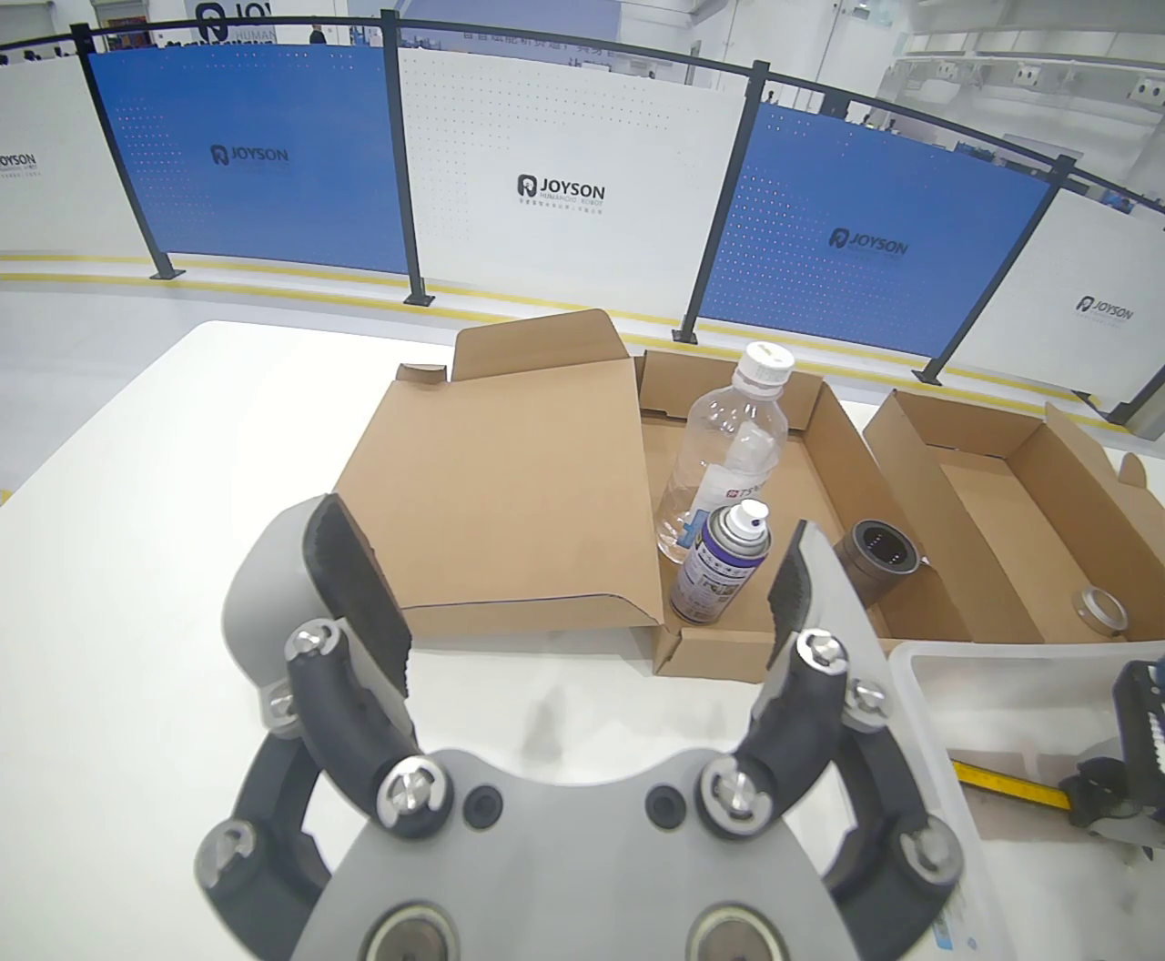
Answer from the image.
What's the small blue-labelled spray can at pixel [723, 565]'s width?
4.0cm
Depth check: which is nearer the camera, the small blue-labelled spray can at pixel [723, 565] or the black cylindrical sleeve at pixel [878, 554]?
the small blue-labelled spray can
